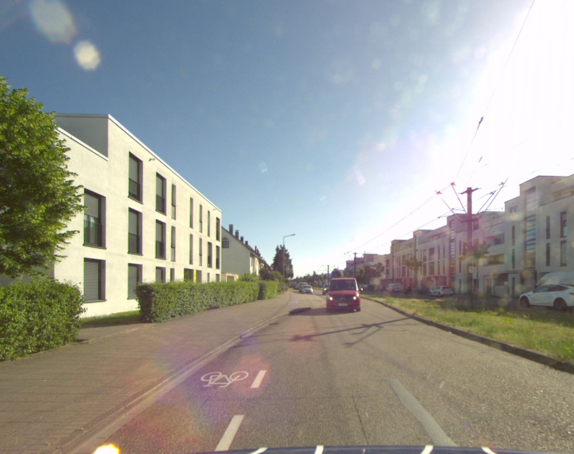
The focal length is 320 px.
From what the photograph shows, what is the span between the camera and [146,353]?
7.48m

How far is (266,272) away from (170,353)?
160 feet

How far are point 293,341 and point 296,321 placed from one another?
5.23 m

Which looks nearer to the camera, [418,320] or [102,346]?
[102,346]

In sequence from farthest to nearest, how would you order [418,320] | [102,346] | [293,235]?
[293,235] > [418,320] > [102,346]

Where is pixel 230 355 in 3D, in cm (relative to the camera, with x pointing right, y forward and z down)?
(-135, 753, 310)

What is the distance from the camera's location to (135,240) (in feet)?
60.3

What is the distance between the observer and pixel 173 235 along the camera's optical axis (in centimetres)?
2335

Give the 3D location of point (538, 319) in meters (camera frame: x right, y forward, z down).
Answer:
(10.30, 11.79, 3.72)

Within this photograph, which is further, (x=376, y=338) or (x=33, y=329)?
(x=376, y=338)

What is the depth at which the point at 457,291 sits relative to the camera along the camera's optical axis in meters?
42.5

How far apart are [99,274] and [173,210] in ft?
28.8

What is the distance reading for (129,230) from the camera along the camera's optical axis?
17922mm

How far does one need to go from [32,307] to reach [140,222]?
41.2 ft

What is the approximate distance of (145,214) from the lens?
1936 centimetres

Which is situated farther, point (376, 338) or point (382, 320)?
point (382, 320)

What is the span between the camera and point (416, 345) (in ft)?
24.4

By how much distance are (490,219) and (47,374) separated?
53.0 metres

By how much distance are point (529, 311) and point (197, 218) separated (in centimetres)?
2412

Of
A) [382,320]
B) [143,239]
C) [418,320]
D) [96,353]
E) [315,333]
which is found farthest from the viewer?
[143,239]

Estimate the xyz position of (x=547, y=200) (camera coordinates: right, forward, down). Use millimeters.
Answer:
(27749, 32638, -2840)

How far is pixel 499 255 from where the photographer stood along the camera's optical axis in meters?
44.1

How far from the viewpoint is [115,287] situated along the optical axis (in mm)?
15946
